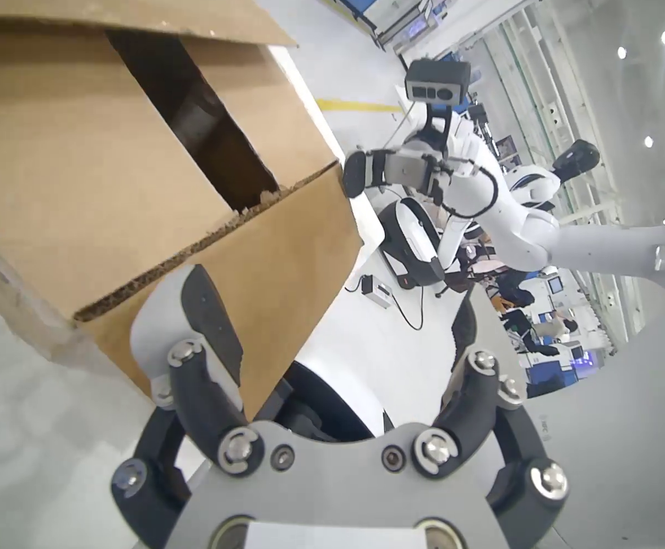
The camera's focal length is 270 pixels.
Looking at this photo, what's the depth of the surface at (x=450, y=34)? Around 428.8 centimeters
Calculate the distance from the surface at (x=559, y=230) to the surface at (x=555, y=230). Around 0.9 centimeters
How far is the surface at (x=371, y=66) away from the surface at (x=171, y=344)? Around 465.5 centimeters
